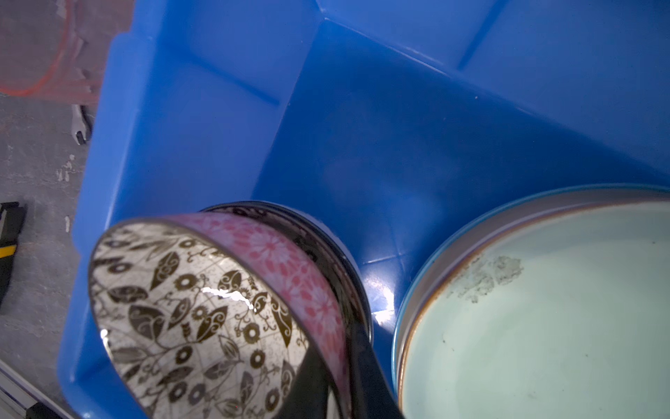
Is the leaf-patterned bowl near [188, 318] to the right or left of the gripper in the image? left
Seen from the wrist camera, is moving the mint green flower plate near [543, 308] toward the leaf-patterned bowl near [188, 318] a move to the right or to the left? left
